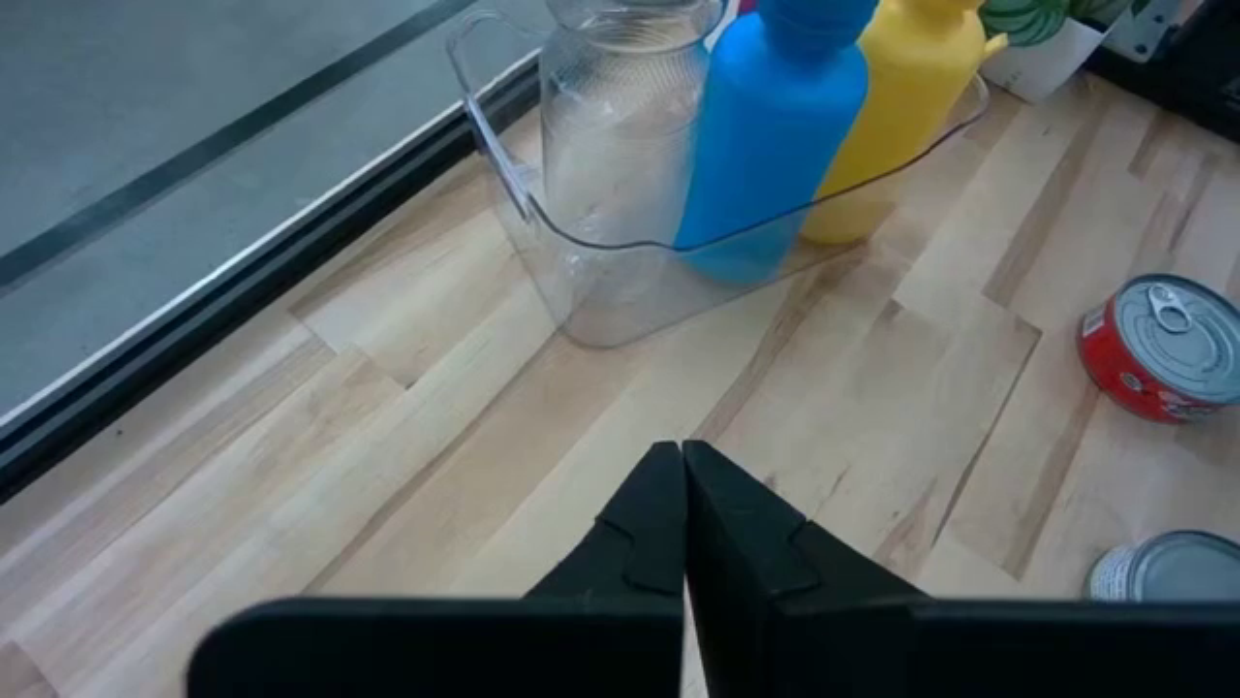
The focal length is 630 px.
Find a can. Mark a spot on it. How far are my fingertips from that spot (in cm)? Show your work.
Where the fingertips would meet: at (683, 465), depth ≈ 11.0 cm
Can: at (1159, 336), depth ≈ 35.4 cm
Forward = object depth - fingertip depth = 35.4 - 11.0 = 24.4 cm
Right of the fingertips ≈ 29.5 cm
Down from the fingertips ≈ -3.0 cm
Straight-line distance = √(forward² + right² + down²) = √(24.4² + 29.5² + (-3.0)²) = 38.4 cm
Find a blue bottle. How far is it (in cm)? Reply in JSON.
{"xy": [785, 78], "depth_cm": 26.3}
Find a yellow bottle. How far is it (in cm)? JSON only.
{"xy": [923, 41], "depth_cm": 28.3}
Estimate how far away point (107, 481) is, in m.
0.30
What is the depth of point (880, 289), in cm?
39.1
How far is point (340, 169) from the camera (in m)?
1.45
